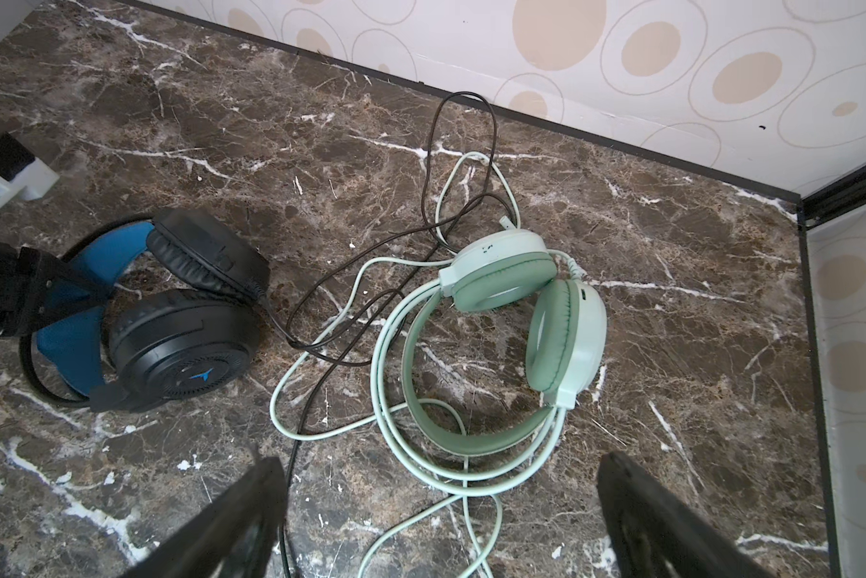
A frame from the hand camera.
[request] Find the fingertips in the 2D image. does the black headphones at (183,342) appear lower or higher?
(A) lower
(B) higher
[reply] B
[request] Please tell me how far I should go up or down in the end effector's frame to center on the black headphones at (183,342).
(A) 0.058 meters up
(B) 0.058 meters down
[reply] B
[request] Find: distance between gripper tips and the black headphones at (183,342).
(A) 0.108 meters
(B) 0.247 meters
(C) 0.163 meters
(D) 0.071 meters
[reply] B
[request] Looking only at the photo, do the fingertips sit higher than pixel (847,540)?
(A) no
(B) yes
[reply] B
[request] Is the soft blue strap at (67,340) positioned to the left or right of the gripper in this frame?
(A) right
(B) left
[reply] B
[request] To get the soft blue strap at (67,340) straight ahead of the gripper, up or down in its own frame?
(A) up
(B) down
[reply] B
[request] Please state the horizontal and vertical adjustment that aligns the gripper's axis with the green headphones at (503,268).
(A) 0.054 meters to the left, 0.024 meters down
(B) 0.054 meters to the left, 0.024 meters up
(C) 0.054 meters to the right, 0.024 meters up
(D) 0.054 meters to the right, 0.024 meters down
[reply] D
